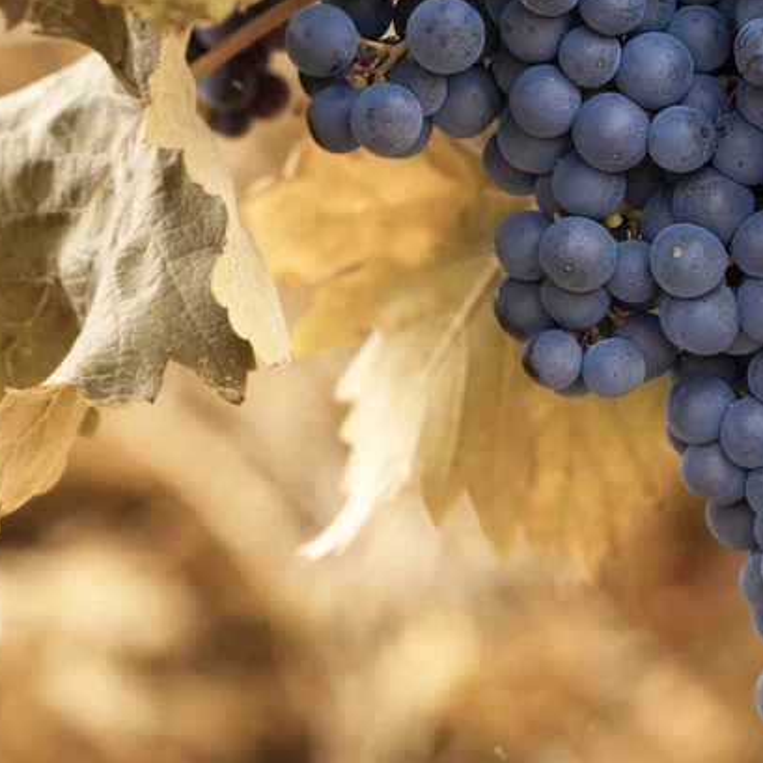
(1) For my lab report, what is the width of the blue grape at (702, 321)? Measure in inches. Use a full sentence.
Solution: To grasp the blue grape at (702, 321), the gripper must open about 0.5 inches.
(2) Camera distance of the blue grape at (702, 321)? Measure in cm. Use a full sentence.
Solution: Looking through the camera, the blue grape at (702, 321) is about 31.9 centimetres away.
